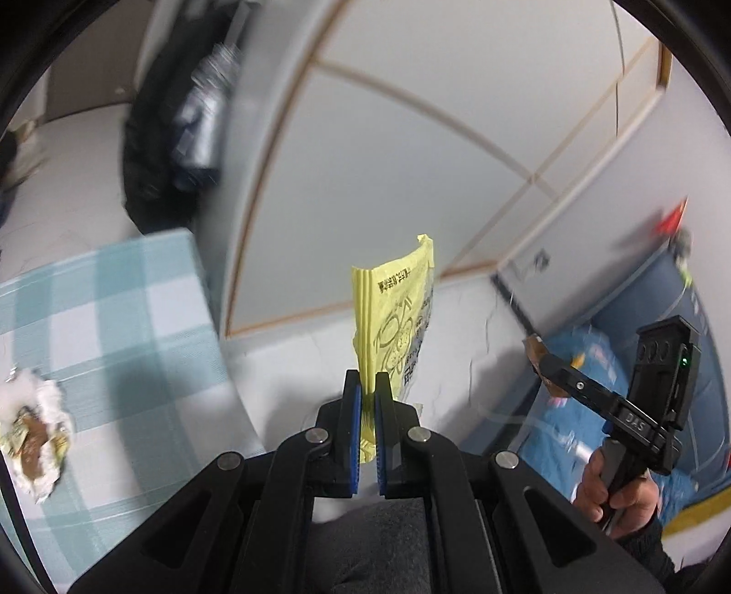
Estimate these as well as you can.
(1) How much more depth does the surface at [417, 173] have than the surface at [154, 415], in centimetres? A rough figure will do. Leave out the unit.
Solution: 24
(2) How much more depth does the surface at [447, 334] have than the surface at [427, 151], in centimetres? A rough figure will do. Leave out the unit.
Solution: 73
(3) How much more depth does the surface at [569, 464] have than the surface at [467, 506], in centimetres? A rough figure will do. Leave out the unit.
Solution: 36
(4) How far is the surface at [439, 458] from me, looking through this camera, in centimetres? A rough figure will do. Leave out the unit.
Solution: 7
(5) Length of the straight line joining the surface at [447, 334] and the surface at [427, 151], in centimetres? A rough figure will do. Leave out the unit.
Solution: 85
